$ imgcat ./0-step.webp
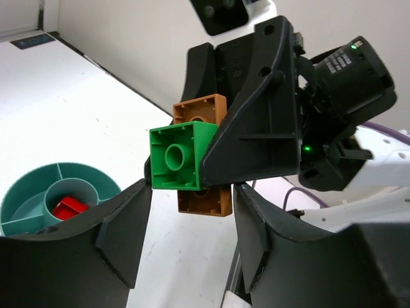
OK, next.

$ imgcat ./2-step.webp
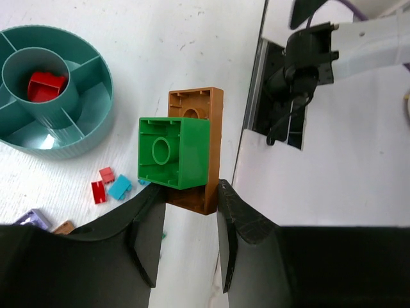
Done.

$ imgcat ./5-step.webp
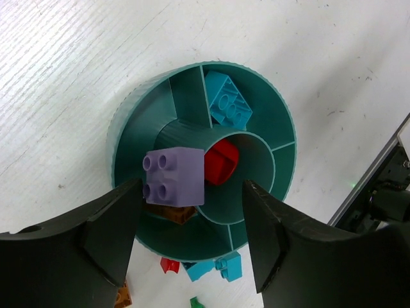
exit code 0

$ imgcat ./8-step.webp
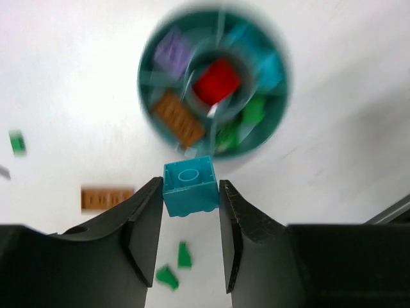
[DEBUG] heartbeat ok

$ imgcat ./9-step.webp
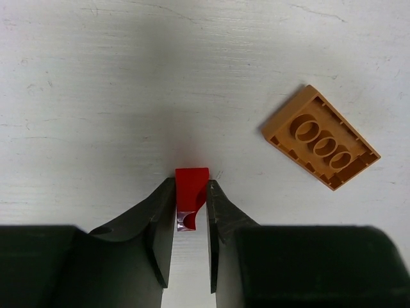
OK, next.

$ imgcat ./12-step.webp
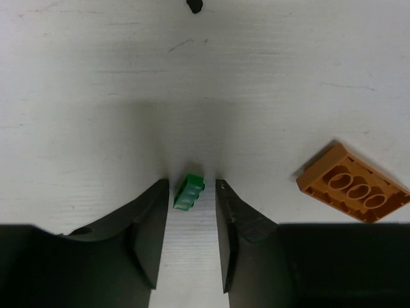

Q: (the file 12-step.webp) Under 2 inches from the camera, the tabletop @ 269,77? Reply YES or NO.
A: NO.
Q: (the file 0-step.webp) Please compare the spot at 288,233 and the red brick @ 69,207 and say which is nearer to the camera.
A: The spot at 288,233.
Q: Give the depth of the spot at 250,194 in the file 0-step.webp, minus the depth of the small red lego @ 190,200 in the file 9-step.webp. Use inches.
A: -0.9 inches.
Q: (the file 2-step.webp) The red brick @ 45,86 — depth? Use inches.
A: ~11.3 inches.
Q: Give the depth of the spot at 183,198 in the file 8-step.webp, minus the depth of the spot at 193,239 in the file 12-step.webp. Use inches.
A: -1.8 inches.
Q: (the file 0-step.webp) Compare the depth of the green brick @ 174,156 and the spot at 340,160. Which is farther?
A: The spot at 340,160.
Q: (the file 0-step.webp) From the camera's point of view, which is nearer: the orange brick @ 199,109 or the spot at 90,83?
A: The orange brick @ 199,109.
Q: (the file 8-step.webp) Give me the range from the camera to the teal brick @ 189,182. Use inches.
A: ~5.9 inches.
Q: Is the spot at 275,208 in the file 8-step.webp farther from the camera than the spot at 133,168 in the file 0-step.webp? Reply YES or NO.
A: NO.
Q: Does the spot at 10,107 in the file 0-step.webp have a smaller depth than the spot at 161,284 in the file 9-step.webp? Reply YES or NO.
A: NO.
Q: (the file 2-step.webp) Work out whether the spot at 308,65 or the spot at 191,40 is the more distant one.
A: The spot at 191,40.
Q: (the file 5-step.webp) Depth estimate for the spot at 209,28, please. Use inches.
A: ~10.0 inches.
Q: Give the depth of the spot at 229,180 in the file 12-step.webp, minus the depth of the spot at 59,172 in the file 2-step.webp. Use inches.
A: -8.0 inches.
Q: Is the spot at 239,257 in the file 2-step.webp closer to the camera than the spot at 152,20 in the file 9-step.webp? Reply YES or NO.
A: YES.
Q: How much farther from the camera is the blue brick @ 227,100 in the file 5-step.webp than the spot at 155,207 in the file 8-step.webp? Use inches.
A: 3.3 inches.
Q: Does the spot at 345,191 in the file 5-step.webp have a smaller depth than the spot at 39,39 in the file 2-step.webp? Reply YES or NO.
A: NO.
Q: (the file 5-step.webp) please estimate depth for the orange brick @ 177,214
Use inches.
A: ~9.0 inches.
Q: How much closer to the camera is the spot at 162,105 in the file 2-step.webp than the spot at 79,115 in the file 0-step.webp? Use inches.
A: 5.2 inches.
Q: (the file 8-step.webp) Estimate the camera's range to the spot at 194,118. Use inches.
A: ~11.3 inches.
